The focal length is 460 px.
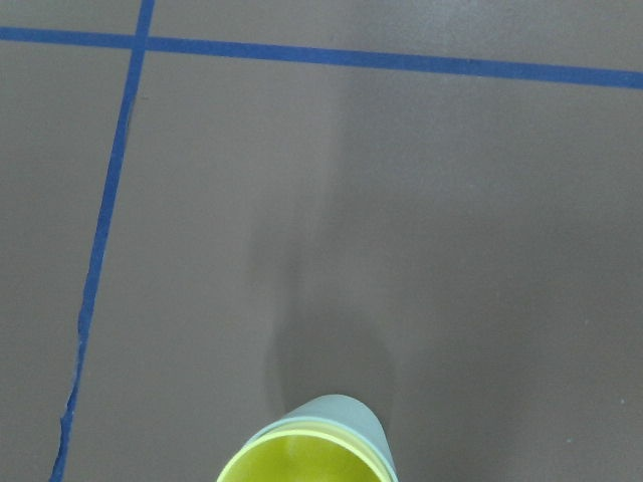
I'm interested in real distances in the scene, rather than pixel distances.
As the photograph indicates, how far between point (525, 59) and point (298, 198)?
0.161m

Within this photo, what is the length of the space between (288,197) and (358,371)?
0.116 m

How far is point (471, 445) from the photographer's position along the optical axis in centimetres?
26.6

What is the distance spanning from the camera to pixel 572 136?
10.65 inches

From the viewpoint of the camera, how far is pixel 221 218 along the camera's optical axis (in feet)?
0.989

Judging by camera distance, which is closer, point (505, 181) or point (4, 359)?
point (505, 181)

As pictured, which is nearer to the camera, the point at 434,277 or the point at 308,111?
the point at 434,277

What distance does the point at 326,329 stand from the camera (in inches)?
11.21

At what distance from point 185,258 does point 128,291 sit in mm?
45

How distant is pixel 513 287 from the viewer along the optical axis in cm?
26.9

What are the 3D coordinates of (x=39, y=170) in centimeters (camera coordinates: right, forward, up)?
(-19.9, 32.7, 4.9)

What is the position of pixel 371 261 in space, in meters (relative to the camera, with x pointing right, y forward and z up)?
(0.030, 0.284, -0.014)

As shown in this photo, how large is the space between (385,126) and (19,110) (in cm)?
26.3

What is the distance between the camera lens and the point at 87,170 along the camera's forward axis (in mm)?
320

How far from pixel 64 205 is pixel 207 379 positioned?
6.16 inches

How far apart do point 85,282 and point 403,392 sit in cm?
22.0

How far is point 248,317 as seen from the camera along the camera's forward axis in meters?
0.293

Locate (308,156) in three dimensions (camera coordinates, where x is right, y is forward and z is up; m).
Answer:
(-0.008, 0.295, 0.053)

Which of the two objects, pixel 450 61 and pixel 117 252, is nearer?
pixel 450 61

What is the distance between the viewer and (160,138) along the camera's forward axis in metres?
0.313

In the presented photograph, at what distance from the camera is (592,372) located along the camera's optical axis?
0.850 feet
